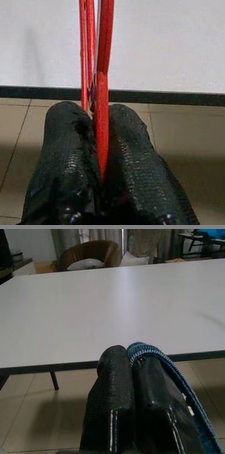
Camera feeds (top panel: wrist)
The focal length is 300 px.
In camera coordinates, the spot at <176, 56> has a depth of 33.2 centimetres.
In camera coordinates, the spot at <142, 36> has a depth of 36.5 centimetres.
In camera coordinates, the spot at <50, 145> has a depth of 6.6 centimetres.
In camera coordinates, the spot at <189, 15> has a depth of 41.9 centimetres.
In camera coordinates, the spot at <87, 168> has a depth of 6.4 centimetres.
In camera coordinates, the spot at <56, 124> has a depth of 7.3 centimetres.
